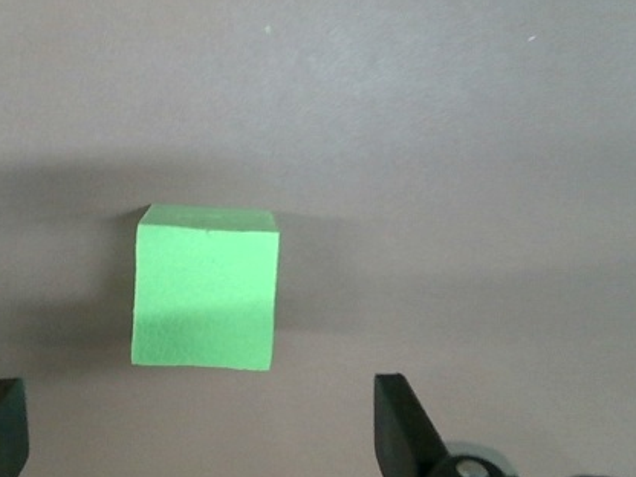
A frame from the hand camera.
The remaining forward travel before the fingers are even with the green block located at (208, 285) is 91 mm.
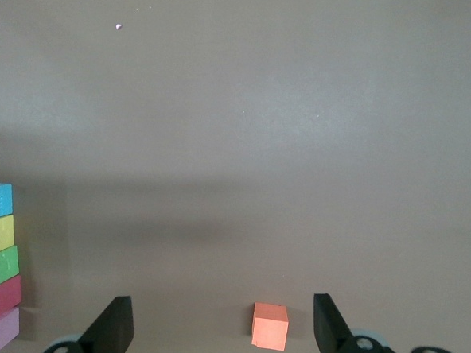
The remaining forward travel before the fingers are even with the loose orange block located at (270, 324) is 375 mm.
